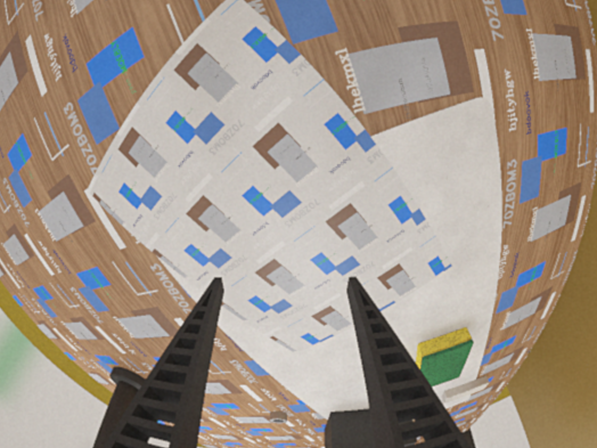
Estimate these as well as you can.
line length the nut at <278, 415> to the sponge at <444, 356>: 32.8 centimetres
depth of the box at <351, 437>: 37.0 centimetres
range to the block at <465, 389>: 39.1 centimetres
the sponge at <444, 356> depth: 27.7 centimetres
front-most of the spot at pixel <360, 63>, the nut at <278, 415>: The spot at pixel <360, 63>
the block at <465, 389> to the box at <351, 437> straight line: 24.8 centimetres
